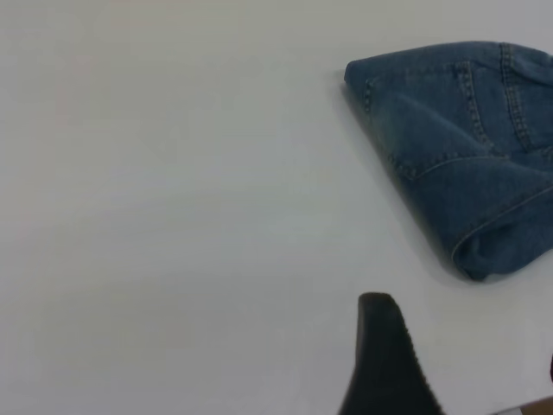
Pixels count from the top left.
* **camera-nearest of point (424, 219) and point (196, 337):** point (196, 337)
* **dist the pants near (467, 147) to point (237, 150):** 22.5 centimetres
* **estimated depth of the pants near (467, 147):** 51.0 centimetres
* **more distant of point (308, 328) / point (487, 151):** point (487, 151)
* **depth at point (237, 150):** 53.9 centimetres
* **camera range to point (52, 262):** 45.5 centimetres
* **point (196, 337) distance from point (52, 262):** 14.1 centimetres
